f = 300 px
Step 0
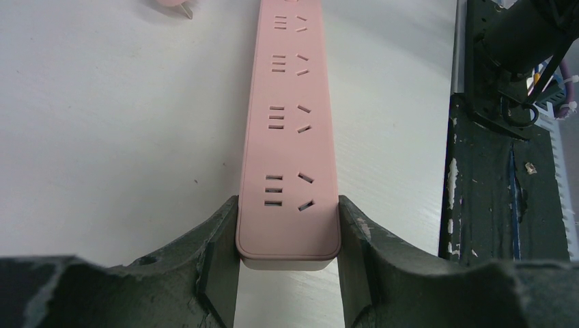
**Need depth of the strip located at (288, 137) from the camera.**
Maybe 14.5 cm.

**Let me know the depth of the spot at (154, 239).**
The depth is 16.0 cm.

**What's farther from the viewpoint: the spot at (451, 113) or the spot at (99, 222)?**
I think the spot at (451, 113).

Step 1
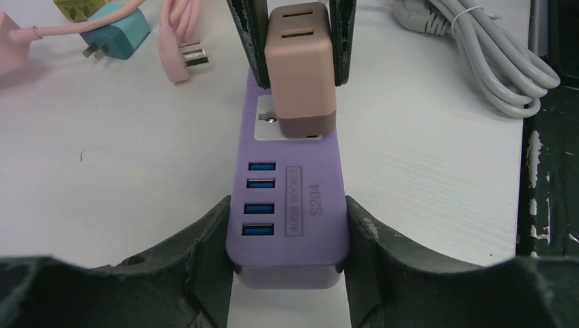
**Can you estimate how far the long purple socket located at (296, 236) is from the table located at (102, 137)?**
Around 20.3 cm, point to point.

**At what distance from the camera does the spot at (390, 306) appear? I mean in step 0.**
That's 6.5 cm.

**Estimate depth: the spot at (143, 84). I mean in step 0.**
Estimated at 19.3 cm.

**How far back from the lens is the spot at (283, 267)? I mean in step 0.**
Depth: 12.2 cm.

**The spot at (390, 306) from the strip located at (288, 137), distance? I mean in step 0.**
approx 9.5 cm

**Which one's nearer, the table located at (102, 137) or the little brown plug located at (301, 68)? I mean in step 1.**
That's the little brown plug.

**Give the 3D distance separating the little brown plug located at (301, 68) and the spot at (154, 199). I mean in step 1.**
It's about 15.1 cm.

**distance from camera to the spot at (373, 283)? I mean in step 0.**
About 7.8 cm.

